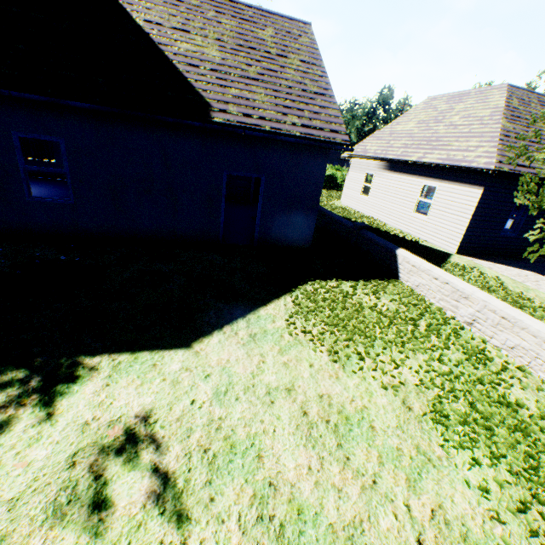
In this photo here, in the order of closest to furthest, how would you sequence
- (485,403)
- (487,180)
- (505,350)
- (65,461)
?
1. (65,461)
2. (485,403)
3. (505,350)
4. (487,180)

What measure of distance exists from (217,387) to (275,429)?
3.12ft

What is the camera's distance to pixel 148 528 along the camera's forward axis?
228 cm

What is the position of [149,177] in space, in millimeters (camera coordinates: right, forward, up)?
(-3376, 7477, 2605)

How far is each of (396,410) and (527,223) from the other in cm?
1342

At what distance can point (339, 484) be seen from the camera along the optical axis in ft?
9.12

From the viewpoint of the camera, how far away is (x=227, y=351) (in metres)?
4.34

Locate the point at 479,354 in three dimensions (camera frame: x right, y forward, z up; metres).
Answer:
(3.95, 5.19, -1.57)

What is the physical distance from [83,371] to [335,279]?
575 cm

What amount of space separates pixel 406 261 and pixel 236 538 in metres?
7.28

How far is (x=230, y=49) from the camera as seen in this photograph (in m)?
8.71

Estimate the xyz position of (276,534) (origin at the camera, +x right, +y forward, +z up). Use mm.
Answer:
(33, 2355, -2263)

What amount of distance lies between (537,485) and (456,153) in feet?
42.3

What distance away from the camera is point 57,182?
13836 mm

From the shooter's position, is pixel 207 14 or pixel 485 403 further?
pixel 207 14

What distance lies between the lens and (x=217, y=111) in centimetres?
728

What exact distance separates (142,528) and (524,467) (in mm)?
4120

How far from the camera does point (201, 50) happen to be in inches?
325

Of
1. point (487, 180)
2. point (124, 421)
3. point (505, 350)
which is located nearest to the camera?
point (124, 421)

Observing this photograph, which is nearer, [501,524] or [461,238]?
[501,524]

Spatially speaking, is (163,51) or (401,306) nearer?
(401,306)

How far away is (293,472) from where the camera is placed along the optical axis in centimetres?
283

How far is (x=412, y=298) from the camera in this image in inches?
275
